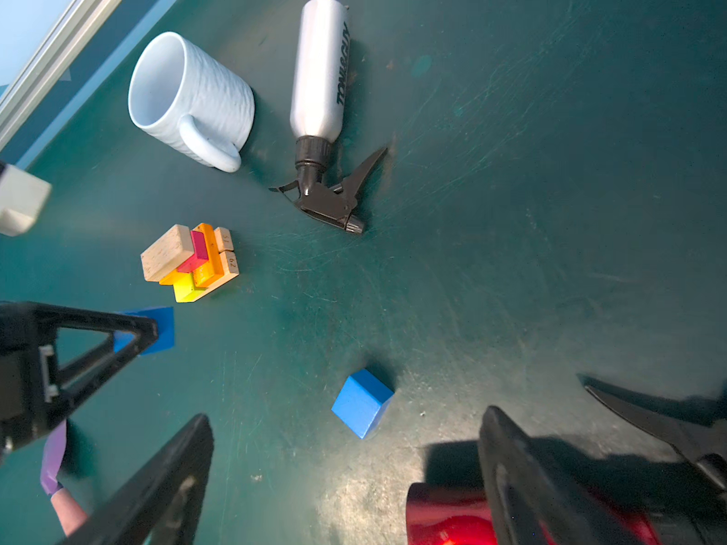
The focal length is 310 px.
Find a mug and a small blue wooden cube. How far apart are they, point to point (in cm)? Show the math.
Mug: at (189, 99), depth ≈ 28.3 cm
Small blue wooden cube: at (363, 399), depth ≈ 21.9 cm
Gap across the image ≈ 27.5 cm
Depth gap = 28.3 − 21.9 = 6.4 cm
Straight-line distance = √(gap across the image² + depth gap²) = √(27.5² + 6.4²) = 28.2 cm
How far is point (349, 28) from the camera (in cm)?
30.2
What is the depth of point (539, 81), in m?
0.219
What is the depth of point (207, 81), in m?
0.292
